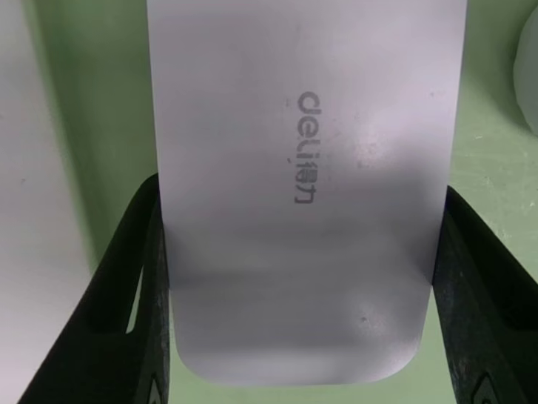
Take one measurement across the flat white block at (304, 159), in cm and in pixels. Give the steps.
Physical span: about 6.6 cm
Edges: (157, 159), (450, 159)
Apparent span = 450 - 157 = 293 px
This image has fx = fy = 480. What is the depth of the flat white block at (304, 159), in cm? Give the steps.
Distance from the camera = focal length * physical span / apparent span = 480 * 6.6 / 293 = 10.8 cm
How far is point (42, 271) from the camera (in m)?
0.151
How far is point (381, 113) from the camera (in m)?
0.103
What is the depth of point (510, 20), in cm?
12.3
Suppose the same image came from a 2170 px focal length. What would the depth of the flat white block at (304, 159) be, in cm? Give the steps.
Distance from the camera = focal length * physical span / apparent span = 2170 * 6.6 / 293 = 48.9 cm
